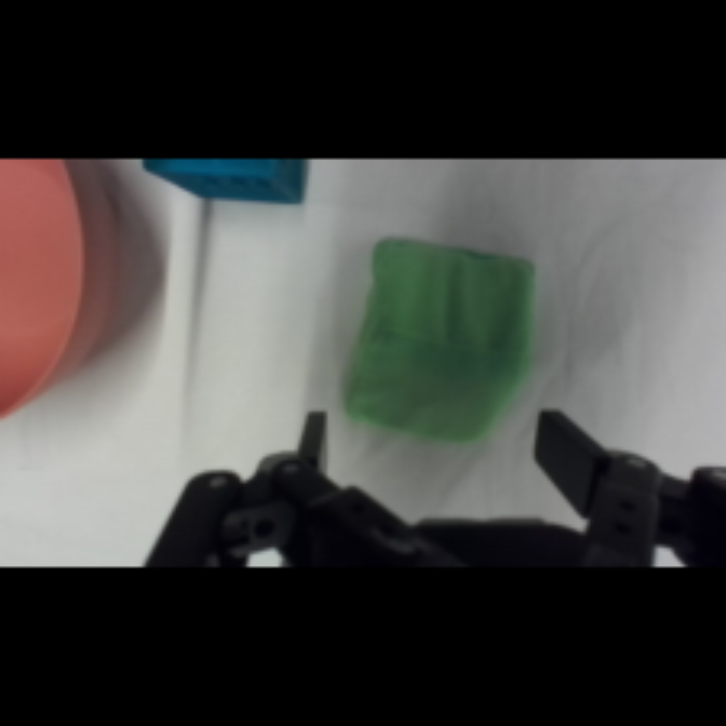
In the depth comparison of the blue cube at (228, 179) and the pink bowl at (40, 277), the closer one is the blue cube.
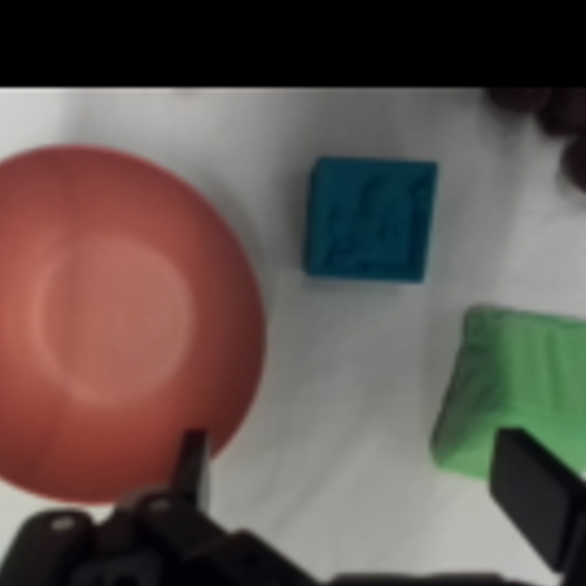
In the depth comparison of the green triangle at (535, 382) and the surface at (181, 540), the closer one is the surface at (181, 540).
